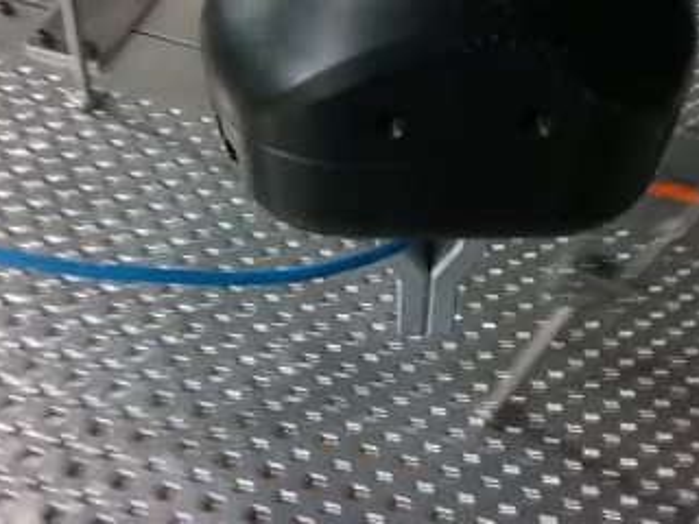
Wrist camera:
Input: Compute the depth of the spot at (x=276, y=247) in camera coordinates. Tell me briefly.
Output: Looks like 0.379 metres.
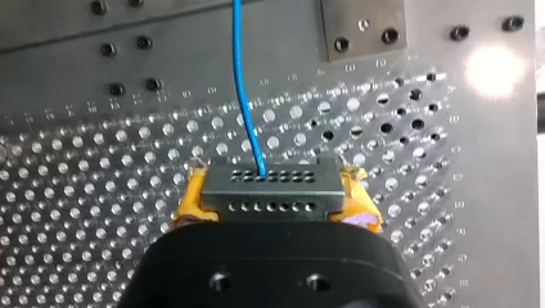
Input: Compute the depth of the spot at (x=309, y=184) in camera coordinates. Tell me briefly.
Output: Looks like 0.117 metres.
